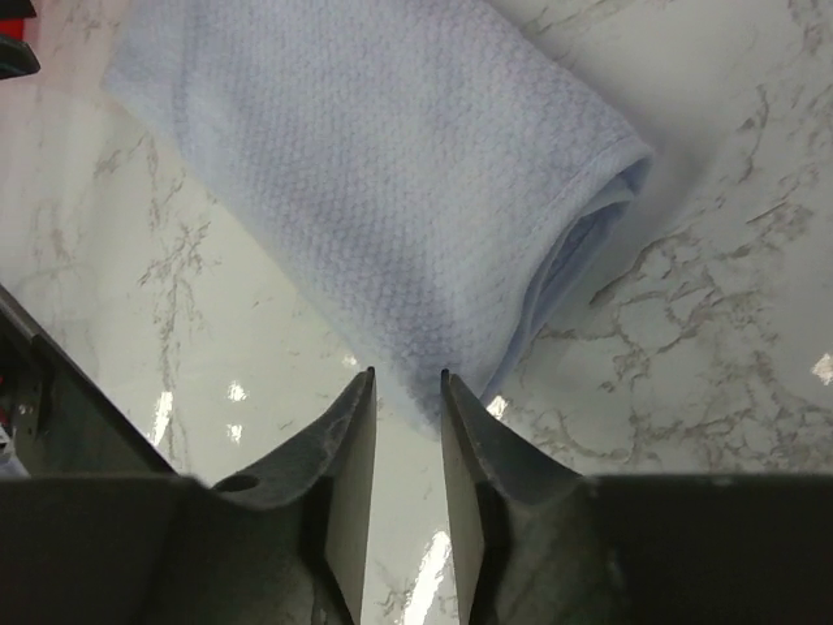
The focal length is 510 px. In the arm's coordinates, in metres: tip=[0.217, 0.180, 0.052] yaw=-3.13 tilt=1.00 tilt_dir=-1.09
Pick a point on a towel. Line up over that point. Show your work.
Towel: at (426, 172)
Where the gripper would land: (424, 381)
Error right in the image: about -0.004 m
Error up in the image: about 0.066 m
Image right, in the arm's axes = (cos(yaw), sin(yaw)) = (cos(-3.13), sin(-3.13)) = (-1.000, -0.012)
Image up, in the arm's axes = (-sin(yaw), cos(yaw)) = (0.012, -1.000)
Move = error right * image right + error up * image up = -0.004 * (-1.000, -0.012) + 0.066 * (0.012, -1.000) = (0.005, -0.066) m
Target = tip + move = (0.217, 0.180) + (0.005, -0.066) = (0.222, 0.114) m
Distance to move = sqrt(0.005^2 + (-0.066)^2) = 0.066 m
Lined up before moving (within 0.02 m)? 0.066 >= 0.02, so no
